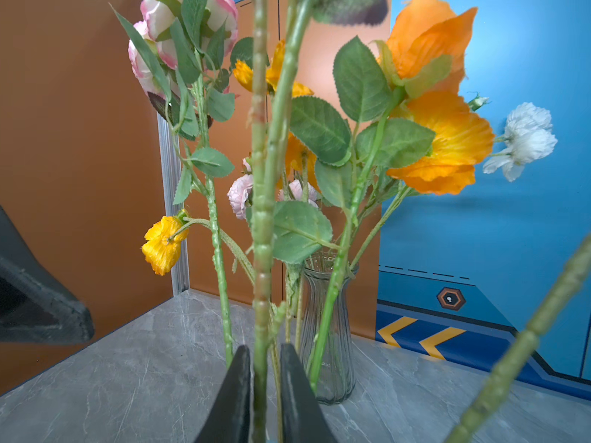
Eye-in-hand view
Depth of pixel (420, 333) from the viewer? Use a full sentence. -> From the viewpoint of this photo, pixel (420, 333) is 58.5 centimetres away.
What is the distance between pixel (126, 207) and pixel (280, 409), measured point to point? Use a full sentence. -> In the real scene, pixel (126, 207) and pixel (280, 409) are separated by 72.4 centimetres, point to point.
Guess how far pixel (57, 199) is from the lens. Use a full sentence. -> The distance from the camera to pixel (57, 199) comes out to 49.1 centimetres.
Which is at less depth: pixel (191, 56) or pixel (285, 370)? Use a full sentence. -> Of pixel (191, 56) and pixel (285, 370), the lower depth value goes to pixel (285, 370).
Work out how far pixel (420, 333) is from pixel (491, 101). Use a full sentence. -> Measured in 3D, the distance from pixel (420, 333) to pixel (491, 101) is 44.1 centimetres.
For this image, is the camera closer to pixel (126, 207) or not, when compared with pixel (491, 101)? Return a boolean. -> false
From the viewpoint of this shot, is pixel (280, 409) under 14 centimetres away? Return a boolean. -> true
